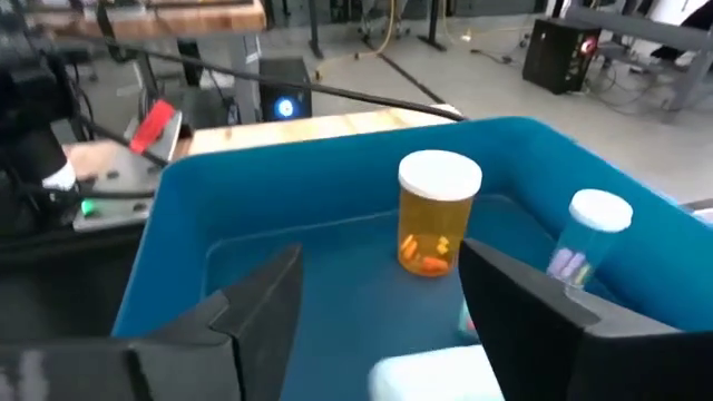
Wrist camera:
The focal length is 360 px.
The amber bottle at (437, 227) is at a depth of 204 mm.
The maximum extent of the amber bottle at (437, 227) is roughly 77 mm.
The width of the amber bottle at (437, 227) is 39 mm.
